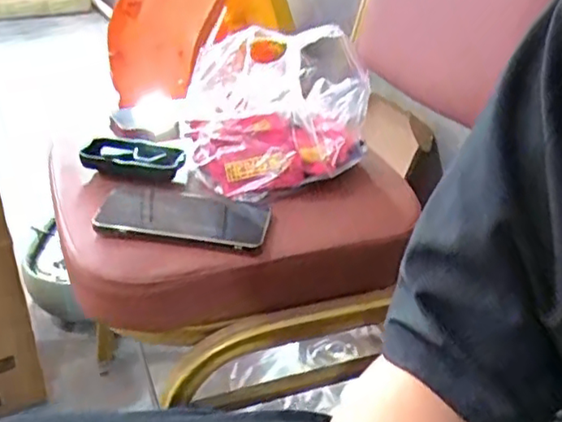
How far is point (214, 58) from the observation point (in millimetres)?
736

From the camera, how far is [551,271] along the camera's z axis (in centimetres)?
32.2

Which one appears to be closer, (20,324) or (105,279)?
(105,279)

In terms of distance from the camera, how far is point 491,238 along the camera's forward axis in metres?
0.333

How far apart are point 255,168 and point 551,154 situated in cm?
40.7

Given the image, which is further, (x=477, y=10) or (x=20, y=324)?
(x=20, y=324)

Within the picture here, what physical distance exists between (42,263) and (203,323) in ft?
2.423

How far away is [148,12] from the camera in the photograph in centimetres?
151.7

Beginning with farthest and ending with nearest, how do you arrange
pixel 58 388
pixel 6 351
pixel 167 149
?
pixel 58 388
pixel 6 351
pixel 167 149

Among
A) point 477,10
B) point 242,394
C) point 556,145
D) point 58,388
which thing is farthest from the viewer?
point 58,388

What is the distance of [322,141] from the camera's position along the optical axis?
696mm

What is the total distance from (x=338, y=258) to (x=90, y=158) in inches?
11.06

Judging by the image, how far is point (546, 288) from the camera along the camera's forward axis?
1.069 feet

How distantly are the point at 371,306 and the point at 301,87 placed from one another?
0.278 meters

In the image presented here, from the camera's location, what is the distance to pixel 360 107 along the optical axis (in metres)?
0.715

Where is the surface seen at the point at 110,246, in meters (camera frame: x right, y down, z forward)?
(-0.160, 0.033, 0.595)

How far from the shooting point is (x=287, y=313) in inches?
24.32

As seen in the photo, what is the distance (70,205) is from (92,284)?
163mm

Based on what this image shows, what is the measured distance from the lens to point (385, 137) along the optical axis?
111.0cm

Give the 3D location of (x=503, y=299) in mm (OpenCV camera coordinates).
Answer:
(120, 47, 341)

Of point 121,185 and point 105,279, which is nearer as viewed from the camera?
point 105,279

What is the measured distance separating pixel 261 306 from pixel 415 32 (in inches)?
15.12

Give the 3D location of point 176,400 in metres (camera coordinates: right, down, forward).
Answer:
(-0.100, 0.180, 0.607)
